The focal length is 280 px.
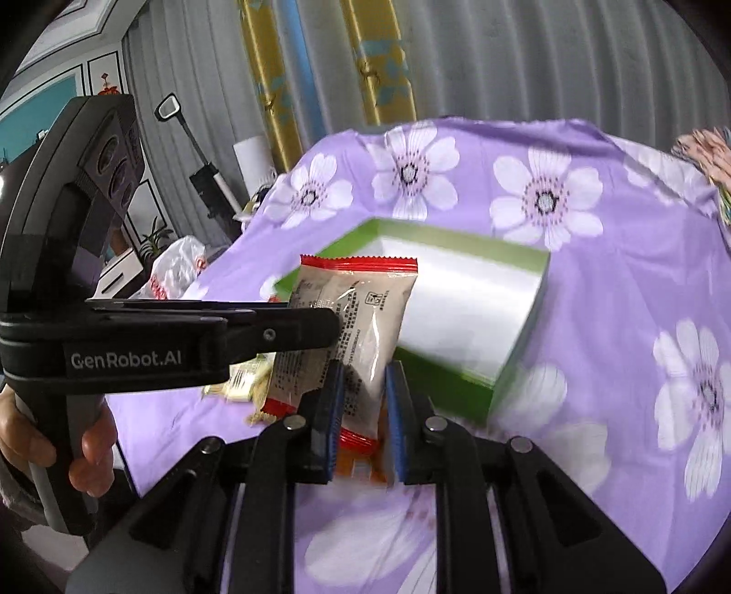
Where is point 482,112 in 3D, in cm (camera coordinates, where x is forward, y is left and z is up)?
(73.6, -38.8, 62.9)

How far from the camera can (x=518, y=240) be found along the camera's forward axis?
0.423 meters

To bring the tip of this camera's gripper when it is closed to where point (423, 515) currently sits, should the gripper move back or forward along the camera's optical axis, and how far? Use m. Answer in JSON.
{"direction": "forward", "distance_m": 0.027}

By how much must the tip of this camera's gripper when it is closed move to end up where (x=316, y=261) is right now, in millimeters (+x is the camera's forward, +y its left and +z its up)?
(23, 29, 57)

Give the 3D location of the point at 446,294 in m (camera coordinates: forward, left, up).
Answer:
(0.352, -0.102, 0.006)

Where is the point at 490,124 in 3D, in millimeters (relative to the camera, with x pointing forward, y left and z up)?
(415, -231, 326)

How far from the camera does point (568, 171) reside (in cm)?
37.7

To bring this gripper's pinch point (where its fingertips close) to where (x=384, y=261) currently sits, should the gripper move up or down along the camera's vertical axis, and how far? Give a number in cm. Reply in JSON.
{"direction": "up", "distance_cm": 5.4}

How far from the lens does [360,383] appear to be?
11.8 centimetres

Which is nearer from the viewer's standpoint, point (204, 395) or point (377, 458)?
point (377, 458)

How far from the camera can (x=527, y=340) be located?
246 mm

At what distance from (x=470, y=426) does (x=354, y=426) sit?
0.140 m

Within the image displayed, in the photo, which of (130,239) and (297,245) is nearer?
(297,245)

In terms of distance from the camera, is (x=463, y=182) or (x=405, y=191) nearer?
(x=463, y=182)

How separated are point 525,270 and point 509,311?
0.053m

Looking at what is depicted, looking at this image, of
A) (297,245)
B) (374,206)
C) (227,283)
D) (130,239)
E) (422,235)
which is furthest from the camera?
(130,239)

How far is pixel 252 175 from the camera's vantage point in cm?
109.4

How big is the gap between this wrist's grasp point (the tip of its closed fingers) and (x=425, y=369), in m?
0.085

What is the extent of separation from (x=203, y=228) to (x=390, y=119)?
162.1 centimetres

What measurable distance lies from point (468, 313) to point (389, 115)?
88.1 cm

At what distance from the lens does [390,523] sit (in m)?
0.156

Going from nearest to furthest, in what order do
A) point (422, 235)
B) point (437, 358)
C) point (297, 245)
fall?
point (437, 358) < point (422, 235) < point (297, 245)

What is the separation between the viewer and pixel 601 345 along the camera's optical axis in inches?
8.76

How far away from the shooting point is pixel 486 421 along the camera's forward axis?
0.191 metres

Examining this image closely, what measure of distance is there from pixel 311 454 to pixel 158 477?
0.938 ft

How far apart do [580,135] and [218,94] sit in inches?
62.82

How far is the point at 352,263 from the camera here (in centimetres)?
14.0
